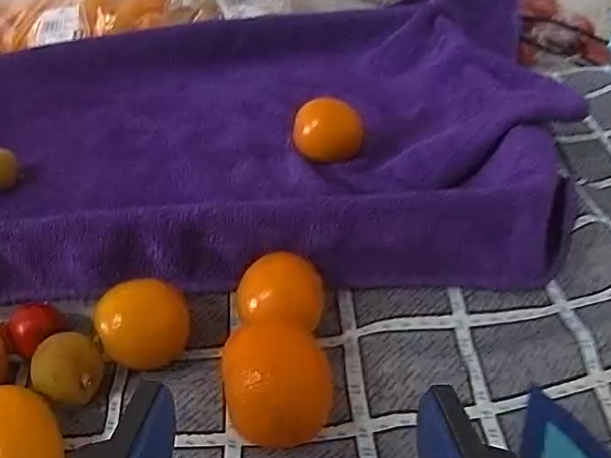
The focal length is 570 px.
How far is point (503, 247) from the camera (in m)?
0.207
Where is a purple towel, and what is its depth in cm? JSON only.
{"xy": [193, 121], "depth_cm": 31.8}
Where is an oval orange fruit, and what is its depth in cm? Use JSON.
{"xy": [14, 441], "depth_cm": 15.3}
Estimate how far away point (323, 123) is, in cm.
26.5
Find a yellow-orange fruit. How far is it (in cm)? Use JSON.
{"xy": [142, 323], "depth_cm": 18.7}
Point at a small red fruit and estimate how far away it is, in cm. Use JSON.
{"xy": [32, 327], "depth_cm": 19.5}
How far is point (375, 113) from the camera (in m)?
0.312
